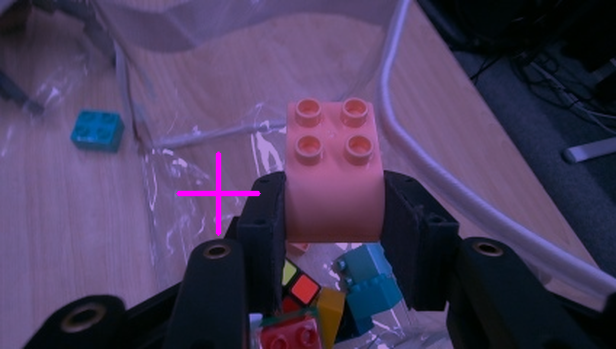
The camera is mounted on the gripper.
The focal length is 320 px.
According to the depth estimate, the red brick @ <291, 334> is 17.8 cm from the camera.
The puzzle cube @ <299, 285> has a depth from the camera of 21.5 cm.
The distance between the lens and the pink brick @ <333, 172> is 8.6 cm.
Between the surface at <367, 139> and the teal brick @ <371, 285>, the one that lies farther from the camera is the teal brick @ <371, 285>.
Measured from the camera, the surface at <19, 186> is 25.6 cm away.
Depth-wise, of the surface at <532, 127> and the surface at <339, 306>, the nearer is the surface at <339, 306>.
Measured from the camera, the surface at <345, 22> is 43.1 cm away.
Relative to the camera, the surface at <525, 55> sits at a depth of 146.8 cm.
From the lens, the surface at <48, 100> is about 29.4 cm away.
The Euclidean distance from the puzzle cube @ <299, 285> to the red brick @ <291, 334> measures 4.1 cm.
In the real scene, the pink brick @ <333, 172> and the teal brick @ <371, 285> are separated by 19.4 cm, point to point.
